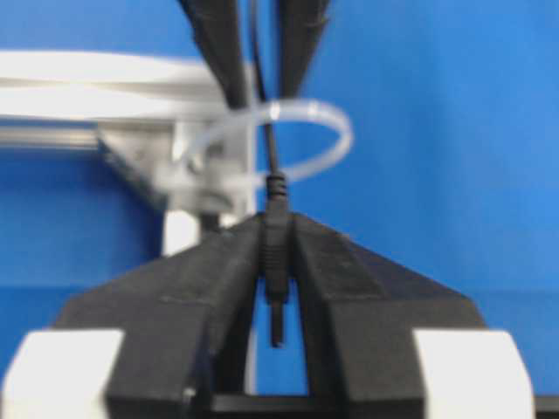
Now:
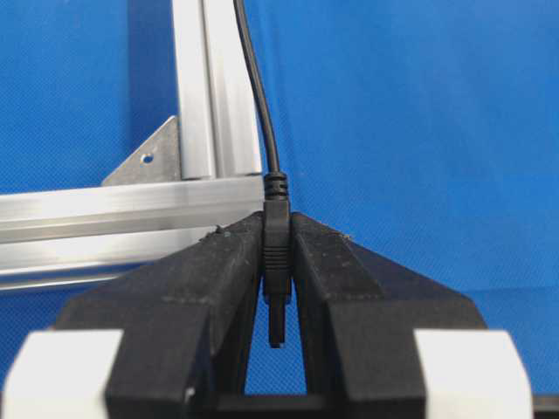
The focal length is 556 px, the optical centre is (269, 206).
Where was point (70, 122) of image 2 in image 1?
out of view
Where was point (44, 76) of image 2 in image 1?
out of view
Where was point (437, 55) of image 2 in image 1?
out of view
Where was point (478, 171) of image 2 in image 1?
out of view
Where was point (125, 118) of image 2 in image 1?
out of view
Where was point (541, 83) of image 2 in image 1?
out of view
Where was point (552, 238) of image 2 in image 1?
out of view
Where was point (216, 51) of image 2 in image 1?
out of view
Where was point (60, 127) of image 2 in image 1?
out of view
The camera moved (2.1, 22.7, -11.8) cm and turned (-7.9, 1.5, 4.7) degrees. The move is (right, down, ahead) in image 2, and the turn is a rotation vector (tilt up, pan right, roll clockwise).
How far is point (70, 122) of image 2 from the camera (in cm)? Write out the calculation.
Same point in image 1: out of view, so can't triangulate
Depth ~ 24.1 cm
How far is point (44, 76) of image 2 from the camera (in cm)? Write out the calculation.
Same point in image 1: out of view, so can't triangulate
Depth ~ 24.9 cm
